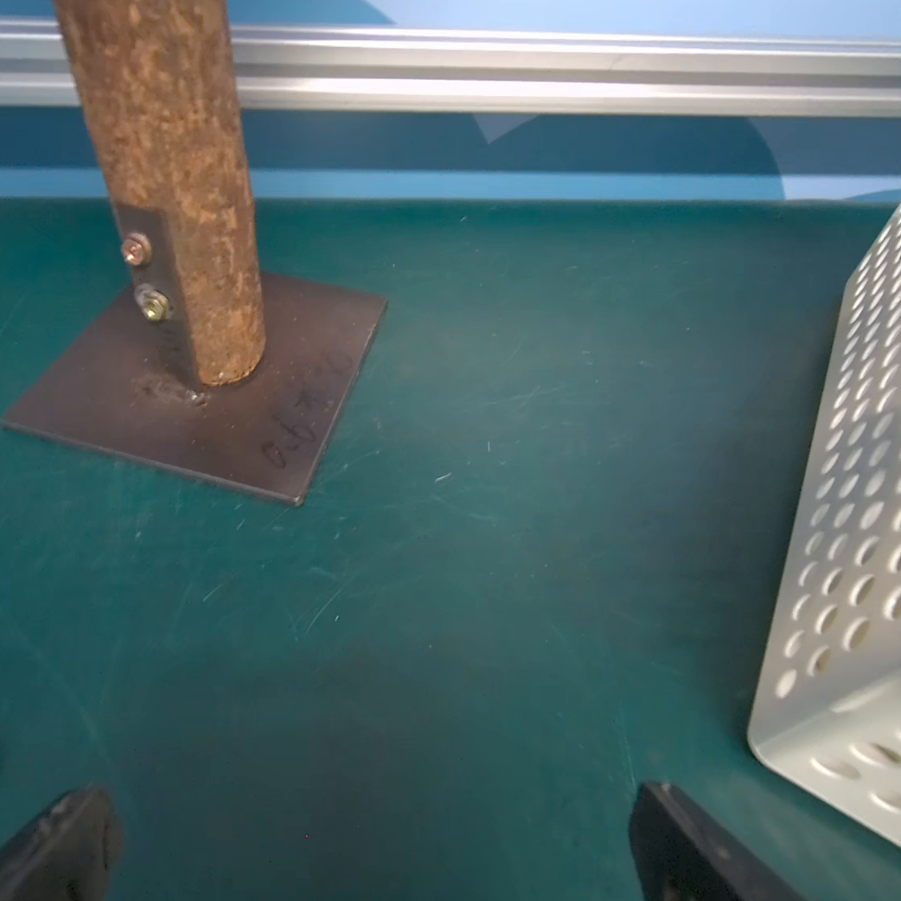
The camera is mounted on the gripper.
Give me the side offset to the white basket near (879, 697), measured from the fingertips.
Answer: 11.6 cm to the right
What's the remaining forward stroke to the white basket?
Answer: 2.8 cm
